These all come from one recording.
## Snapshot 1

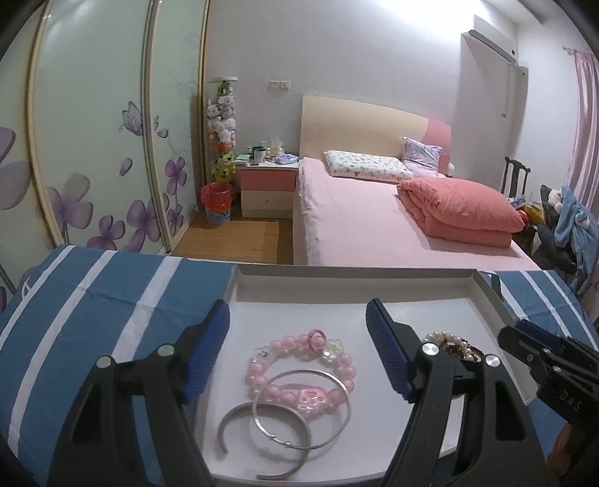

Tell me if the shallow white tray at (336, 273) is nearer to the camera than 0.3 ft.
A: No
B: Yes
A: No
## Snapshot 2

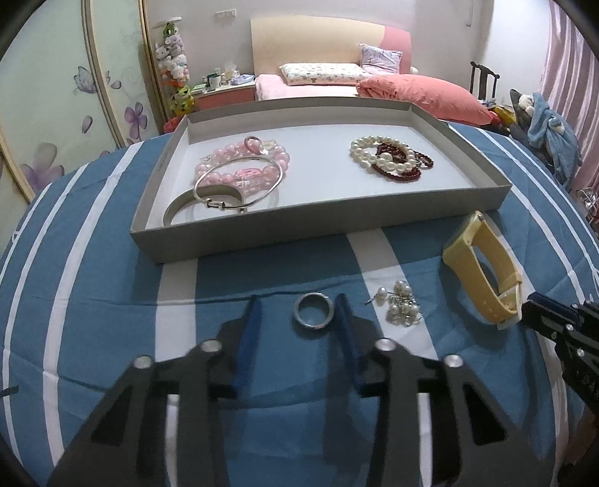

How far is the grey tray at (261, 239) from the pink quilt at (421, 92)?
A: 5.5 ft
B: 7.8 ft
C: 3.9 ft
C: 3.9 ft
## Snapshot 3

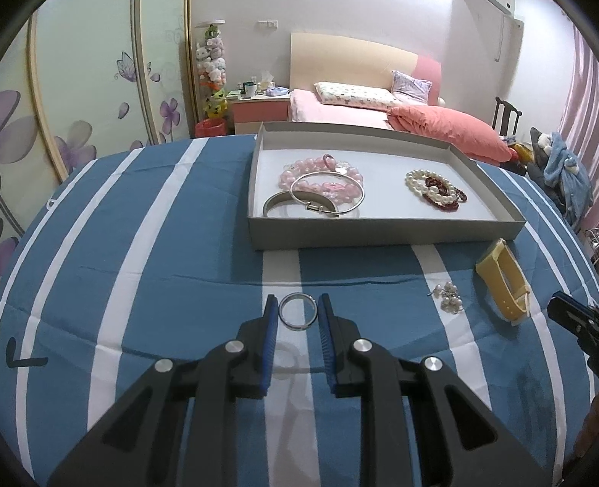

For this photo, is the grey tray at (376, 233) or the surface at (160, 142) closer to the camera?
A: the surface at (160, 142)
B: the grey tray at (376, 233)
B: the grey tray at (376, 233)
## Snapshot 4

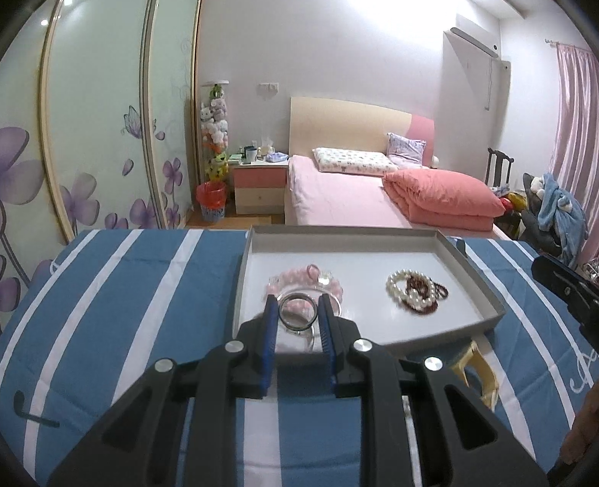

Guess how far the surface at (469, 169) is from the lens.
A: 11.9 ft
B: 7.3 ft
B: 7.3 ft
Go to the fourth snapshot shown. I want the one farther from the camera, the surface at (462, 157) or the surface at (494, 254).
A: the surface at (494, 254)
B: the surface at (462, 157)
B: the surface at (462, 157)
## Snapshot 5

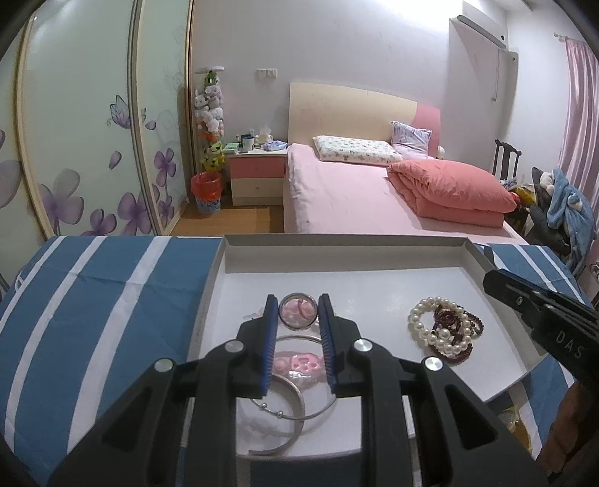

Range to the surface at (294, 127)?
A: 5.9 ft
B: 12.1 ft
A: 5.9 ft
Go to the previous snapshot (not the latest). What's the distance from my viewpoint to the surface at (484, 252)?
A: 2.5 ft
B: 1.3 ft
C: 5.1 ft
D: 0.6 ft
B: 1.3 ft
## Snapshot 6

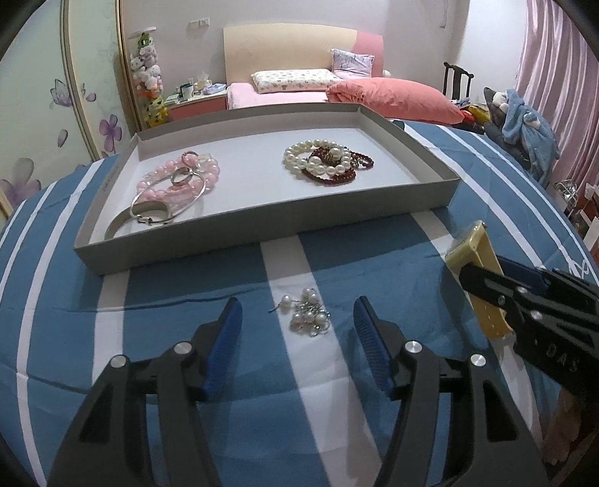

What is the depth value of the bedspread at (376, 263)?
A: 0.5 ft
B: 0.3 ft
A: 0.5 ft
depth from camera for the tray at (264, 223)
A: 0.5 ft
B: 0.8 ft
A: 0.5 ft
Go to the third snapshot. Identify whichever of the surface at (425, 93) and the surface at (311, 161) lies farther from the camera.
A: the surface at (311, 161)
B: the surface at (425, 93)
B: the surface at (425, 93)
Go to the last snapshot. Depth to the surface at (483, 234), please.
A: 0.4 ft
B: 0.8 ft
A: 0.4 ft
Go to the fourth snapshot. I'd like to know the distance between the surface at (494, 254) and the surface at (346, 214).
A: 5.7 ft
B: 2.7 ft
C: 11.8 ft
B: 2.7 ft
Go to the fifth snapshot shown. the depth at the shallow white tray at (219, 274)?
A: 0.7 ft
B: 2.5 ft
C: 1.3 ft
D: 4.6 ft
A: 0.7 ft
